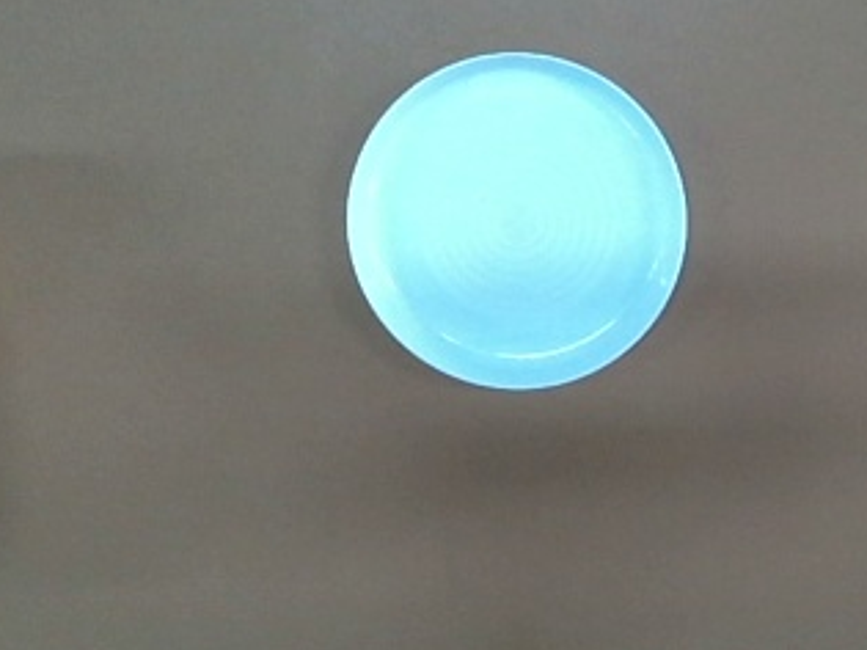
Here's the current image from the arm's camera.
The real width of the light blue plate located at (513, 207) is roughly seven inches.
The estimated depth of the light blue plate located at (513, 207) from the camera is twenty-three inches.
